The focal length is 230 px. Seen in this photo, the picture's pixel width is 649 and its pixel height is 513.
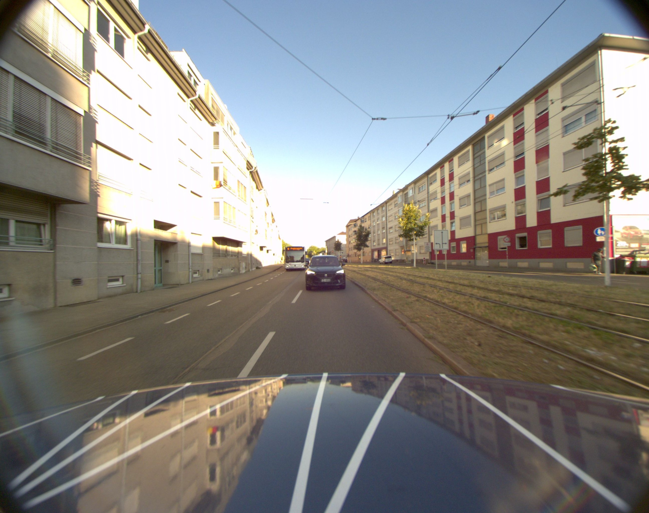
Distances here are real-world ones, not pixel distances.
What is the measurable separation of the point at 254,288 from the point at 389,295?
7.63 m

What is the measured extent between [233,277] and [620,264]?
2754 centimetres

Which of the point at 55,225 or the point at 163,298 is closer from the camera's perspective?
the point at 55,225

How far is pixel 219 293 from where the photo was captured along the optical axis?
11.4 metres

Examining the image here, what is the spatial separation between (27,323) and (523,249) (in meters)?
31.0

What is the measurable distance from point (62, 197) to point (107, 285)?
388 centimetres

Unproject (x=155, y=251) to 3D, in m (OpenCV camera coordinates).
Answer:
(-9.50, -0.45, 12.72)

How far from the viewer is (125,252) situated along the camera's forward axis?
9791mm

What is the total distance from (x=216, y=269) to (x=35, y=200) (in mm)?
11487

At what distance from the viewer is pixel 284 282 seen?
15.1 m

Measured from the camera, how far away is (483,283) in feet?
34.1

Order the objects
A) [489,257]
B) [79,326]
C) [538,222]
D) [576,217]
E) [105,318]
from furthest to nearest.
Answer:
1. [489,257]
2. [538,222]
3. [576,217]
4. [105,318]
5. [79,326]

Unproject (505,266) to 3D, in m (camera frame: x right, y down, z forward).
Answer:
(18.72, 0.74, 23.79)

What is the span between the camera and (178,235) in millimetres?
13291

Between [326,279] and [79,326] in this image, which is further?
[326,279]

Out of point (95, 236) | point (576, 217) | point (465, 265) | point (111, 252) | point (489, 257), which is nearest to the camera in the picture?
point (95, 236)

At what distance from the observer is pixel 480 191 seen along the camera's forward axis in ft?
91.9

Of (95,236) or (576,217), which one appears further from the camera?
(576,217)

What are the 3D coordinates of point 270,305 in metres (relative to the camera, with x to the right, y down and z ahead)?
(-1.95, 1.63, 8.00)

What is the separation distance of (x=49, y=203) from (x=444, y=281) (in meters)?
15.6

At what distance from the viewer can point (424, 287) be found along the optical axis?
9571 millimetres

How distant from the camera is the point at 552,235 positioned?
62.6 ft

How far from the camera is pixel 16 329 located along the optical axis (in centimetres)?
547
